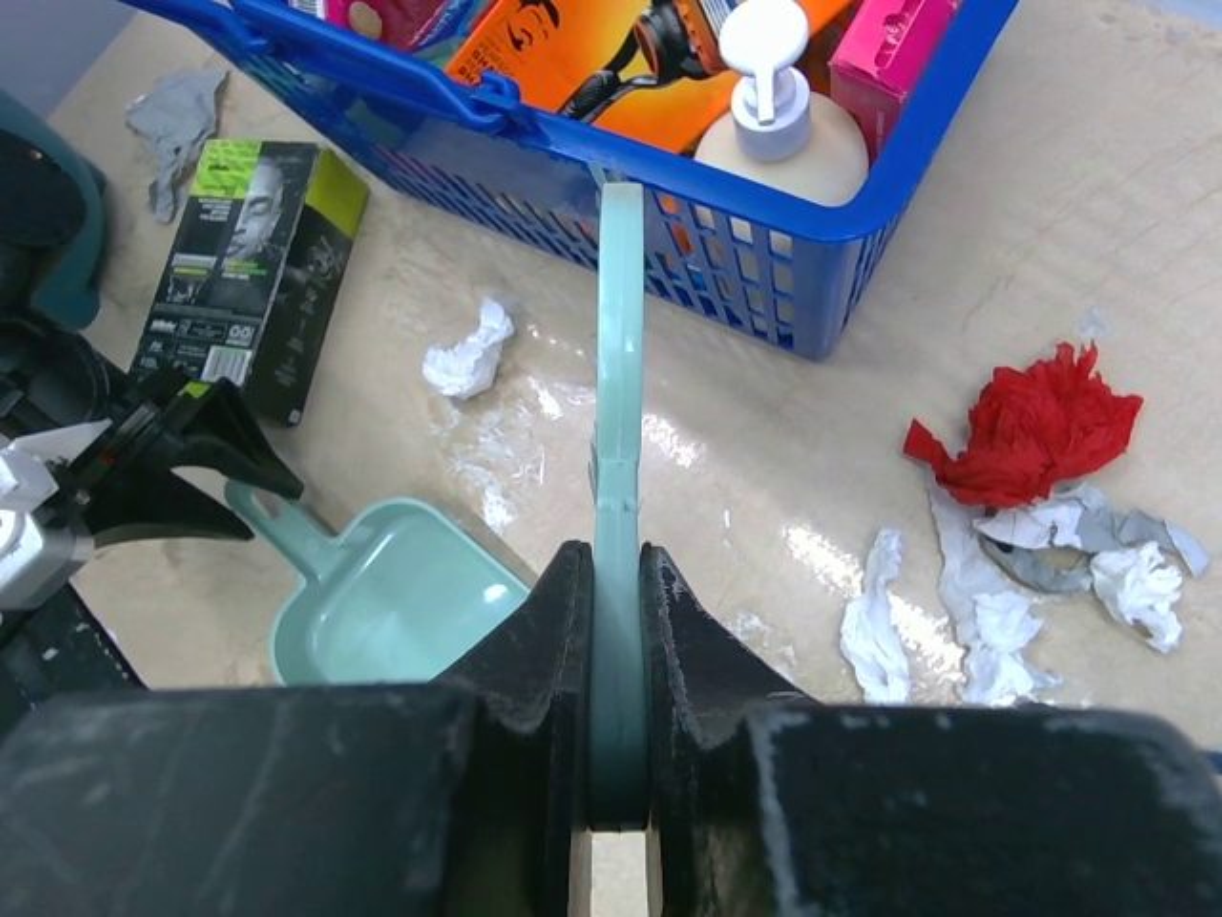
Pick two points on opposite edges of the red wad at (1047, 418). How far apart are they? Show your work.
Actual size: about 9.5 cm
Edge pixels: (940, 483), (1106, 384)
Apparent size = sqrt((1106 - 940)^2 + (483 - 384)^2) = 193 px
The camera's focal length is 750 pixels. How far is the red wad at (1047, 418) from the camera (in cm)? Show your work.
Depth = focal length * actual size / apparent size = 750 * 9.5 / 193 = 36.9 cm
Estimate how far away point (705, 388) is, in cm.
43.6
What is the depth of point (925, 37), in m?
0.271
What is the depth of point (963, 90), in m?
0.227
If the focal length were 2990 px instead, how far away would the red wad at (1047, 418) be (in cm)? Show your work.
Depth = focal length * actual size / apparent size = 2990 * 9.5 / 193 = 147.2 cm
